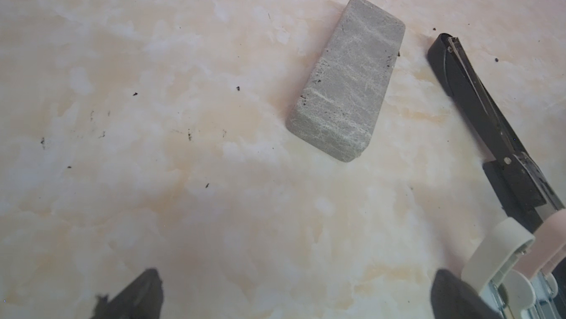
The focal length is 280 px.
- the grey speckled block at (346, 78) aperture needed (centimetres): 6.4
- straight-line distance the black stapler at (489, 117) to the grey speckled block at (346, 78) (centimetres): 15.4
- distance camera to the black stapler at (489, 117) (centimetres): 27.4
